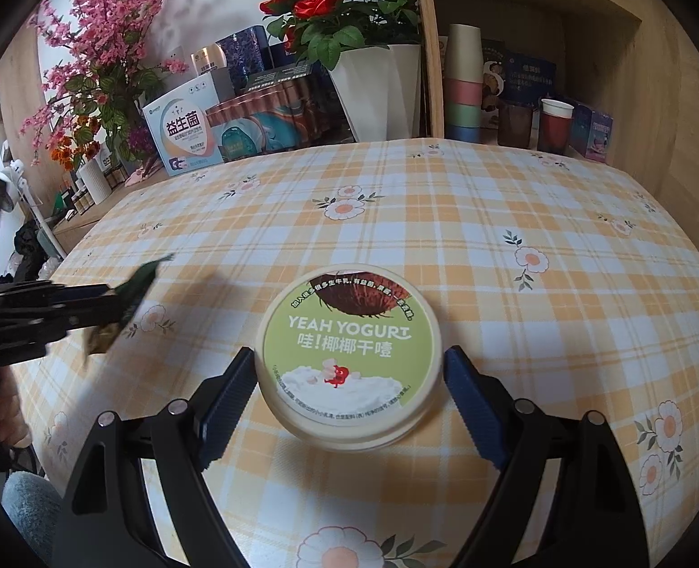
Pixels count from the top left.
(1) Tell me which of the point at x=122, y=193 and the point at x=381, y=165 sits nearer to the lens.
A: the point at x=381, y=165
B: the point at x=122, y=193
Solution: A
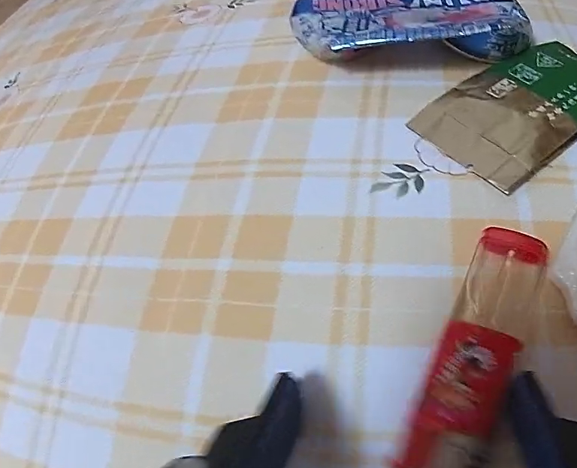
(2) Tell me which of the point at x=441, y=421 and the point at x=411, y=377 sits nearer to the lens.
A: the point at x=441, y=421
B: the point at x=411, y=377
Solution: A
